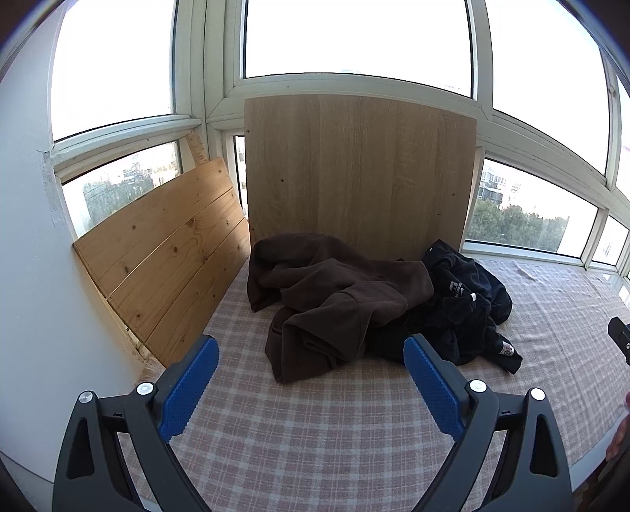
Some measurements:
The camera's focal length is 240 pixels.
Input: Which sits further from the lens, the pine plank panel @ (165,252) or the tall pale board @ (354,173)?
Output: the tall pale board
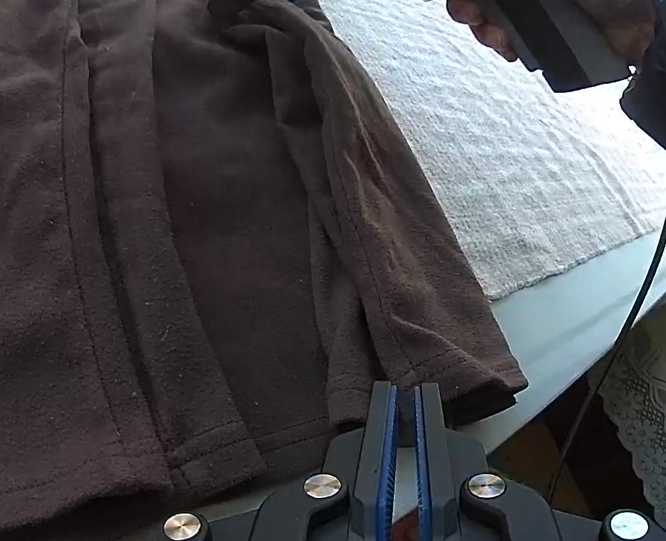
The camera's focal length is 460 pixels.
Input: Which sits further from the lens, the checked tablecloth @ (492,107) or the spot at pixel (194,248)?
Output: the checked tablecloth @ (492,107)
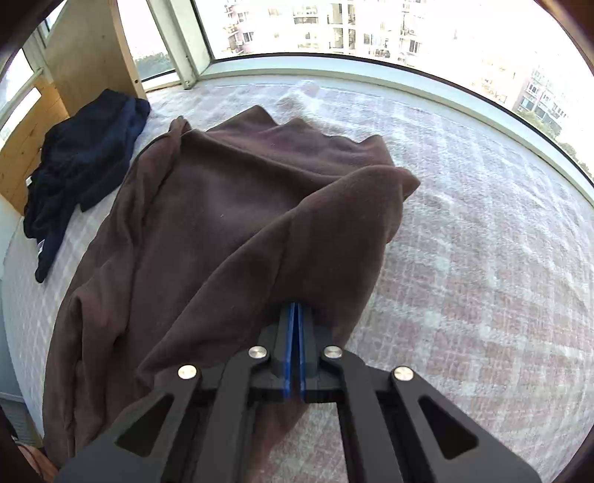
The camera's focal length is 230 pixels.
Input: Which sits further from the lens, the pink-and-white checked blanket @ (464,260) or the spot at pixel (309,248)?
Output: the pink-and-white checked blanket @ (464,260)
